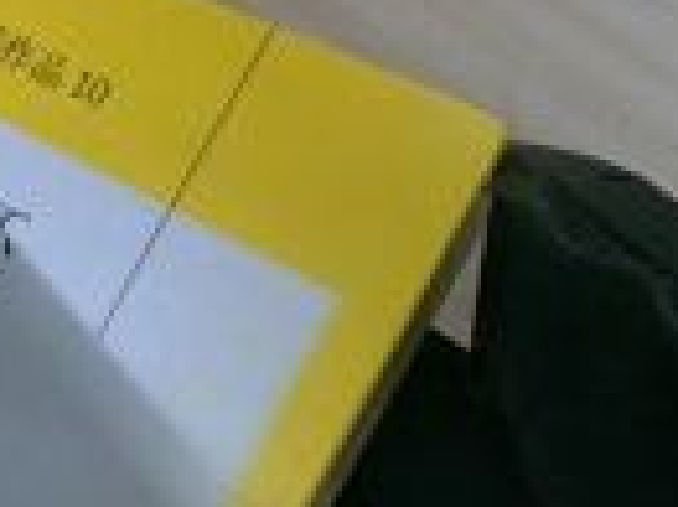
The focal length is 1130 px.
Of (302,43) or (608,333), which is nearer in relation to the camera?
(608,333)

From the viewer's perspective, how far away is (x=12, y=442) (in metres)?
0.115

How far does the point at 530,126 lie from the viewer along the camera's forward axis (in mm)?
158

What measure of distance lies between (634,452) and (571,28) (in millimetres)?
88

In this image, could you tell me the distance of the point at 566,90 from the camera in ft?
0.520

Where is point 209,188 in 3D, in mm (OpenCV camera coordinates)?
(-14, -7, 120)

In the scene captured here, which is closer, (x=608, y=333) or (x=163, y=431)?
(x=608, y=333)

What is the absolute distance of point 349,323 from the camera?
11.0 cm

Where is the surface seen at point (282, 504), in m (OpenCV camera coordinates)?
(-0.006, 0.023, 0.106)

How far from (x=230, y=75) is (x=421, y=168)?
3.0 centimetres

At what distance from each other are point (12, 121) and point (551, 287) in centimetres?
6.0

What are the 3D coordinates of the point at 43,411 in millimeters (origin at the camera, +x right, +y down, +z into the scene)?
(-31, 17, 115)

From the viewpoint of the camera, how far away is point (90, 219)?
119 mm

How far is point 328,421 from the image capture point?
10.8cm

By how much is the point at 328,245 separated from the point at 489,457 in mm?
36

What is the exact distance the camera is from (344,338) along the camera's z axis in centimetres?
11.0

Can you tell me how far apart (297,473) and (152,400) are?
0.018 m

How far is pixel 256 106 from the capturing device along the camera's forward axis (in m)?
0.121

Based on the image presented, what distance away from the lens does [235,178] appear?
0.120 metres
